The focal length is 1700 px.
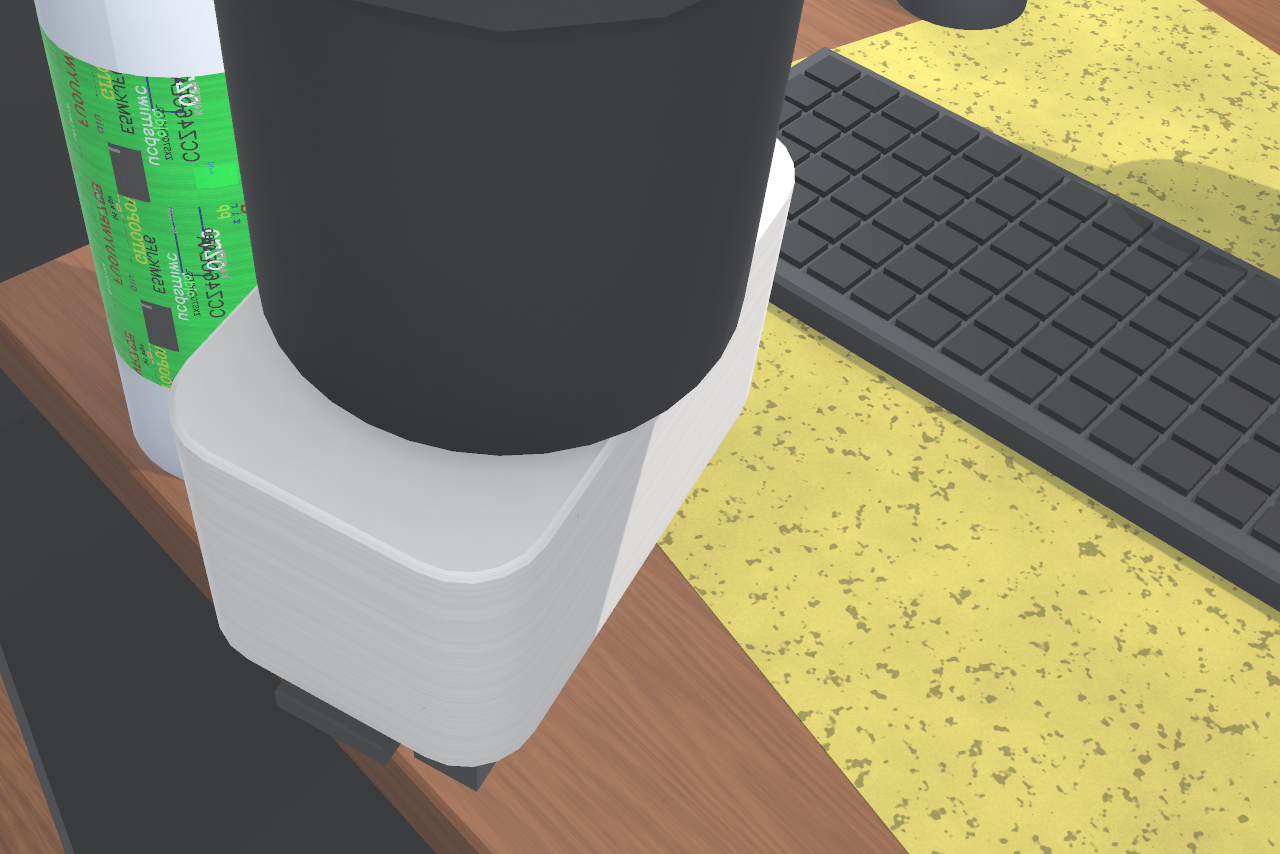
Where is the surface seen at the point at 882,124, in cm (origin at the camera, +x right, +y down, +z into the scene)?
(9.3, -11.6, 65.0)

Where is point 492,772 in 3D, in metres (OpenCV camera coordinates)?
(-0.040, 0.093, 0.458)

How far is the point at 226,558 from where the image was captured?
24.8 cm

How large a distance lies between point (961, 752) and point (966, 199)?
0.23 m

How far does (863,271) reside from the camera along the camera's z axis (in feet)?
1.93

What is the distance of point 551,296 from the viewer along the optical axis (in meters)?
0.20

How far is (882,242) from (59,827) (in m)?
0.60

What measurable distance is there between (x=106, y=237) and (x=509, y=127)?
1.041 ft

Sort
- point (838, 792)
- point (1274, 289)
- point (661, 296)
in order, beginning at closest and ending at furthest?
point (661, 296)
point (838, 792)
point (1274, 289)

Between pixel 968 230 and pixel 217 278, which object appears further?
pixel 968 230

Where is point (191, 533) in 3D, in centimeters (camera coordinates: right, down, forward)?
(-13.6, 3.2, 51.3)

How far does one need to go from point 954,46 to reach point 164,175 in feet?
1.29

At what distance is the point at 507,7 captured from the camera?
0.537 feet

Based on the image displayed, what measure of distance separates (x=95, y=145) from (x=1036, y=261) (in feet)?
1.06

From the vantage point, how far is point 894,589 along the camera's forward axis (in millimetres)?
510

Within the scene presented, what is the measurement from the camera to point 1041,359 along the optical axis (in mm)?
561

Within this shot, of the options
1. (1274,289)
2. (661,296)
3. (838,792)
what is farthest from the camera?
(1274,289)

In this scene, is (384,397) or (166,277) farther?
(166,277)

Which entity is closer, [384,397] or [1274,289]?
[384,397]

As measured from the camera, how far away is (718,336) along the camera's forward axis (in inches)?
9.19

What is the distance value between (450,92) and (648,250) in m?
0.04

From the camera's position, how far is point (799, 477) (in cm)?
54.0

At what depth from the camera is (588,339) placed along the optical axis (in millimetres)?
211
